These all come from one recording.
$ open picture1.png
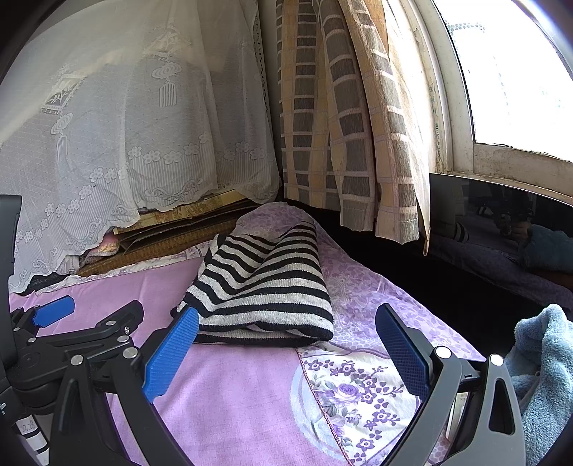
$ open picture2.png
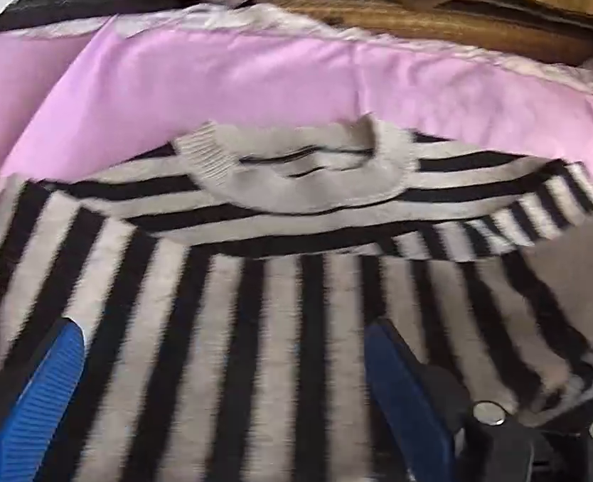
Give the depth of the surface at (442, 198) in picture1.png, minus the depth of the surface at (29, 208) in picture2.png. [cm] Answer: 15.8
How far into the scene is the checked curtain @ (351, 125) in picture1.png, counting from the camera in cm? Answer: 25.5
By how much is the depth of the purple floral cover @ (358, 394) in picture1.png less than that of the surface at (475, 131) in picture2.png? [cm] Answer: 16.1
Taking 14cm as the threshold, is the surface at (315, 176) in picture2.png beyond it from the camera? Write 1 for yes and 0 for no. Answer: 1
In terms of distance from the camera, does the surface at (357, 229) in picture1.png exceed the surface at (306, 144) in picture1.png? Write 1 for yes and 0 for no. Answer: 0
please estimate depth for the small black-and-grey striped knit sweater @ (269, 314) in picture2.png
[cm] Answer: 19.0
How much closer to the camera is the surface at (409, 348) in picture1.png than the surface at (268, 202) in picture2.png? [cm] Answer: 17.7
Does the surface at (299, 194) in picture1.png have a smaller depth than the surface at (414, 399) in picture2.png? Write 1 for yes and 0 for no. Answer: 0
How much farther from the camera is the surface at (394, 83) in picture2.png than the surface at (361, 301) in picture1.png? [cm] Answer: 6.4
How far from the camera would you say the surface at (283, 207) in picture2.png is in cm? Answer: 25.0
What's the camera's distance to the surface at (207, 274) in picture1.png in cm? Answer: 28.9
